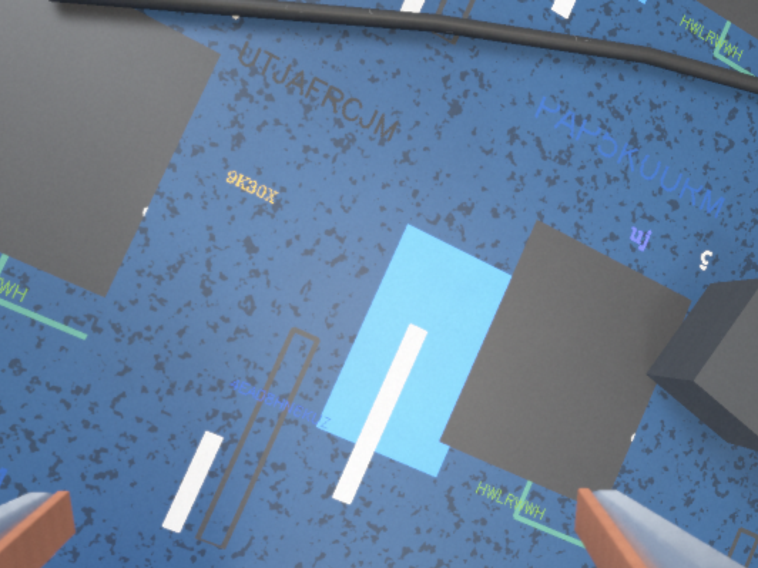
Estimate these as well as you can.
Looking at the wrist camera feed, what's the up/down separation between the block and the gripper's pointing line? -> 0.2 inches up
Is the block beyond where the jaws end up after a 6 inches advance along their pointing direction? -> nope
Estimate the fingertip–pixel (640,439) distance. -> 4.9 inches
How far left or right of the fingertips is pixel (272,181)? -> 0.9 inches to the left
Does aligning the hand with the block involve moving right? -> yep
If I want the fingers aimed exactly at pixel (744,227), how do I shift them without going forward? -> 5.0 inches to the right / 1.7 inches up
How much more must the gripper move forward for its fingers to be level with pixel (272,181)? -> 3.1 inches
